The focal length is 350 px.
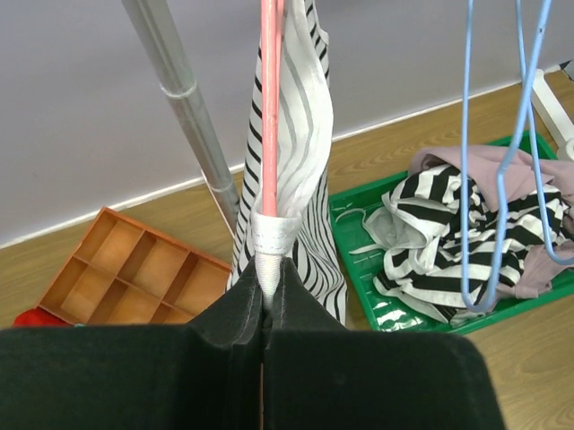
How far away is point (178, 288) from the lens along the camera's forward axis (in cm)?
54.1

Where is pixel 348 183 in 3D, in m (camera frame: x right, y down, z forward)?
(0.103, -0.063, 0.612)

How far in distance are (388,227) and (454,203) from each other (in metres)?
0.112

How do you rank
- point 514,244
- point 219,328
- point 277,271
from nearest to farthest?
point 219,328 → point 277,271 → point 514,244

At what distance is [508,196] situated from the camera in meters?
0.476

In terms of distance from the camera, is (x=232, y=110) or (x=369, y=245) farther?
(x=369, y=245)

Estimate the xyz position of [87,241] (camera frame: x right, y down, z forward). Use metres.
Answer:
(-0.324, 0.035, 0.559)

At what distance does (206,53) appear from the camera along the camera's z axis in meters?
0.422

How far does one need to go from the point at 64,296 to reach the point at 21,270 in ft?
0.365

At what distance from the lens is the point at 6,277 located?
588 mm

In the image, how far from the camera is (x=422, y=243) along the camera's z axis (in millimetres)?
478

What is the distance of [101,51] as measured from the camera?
38.0 centimetres

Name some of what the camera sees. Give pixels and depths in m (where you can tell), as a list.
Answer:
- white strap [273,231]: 0.106 m
- pink-red hanger [270,107]

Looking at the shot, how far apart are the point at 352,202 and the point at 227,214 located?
244mm

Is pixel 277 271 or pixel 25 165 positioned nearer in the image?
pixel 277 271

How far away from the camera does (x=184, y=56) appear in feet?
0.661

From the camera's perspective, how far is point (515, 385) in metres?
0.478

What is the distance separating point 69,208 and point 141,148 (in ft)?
0.622
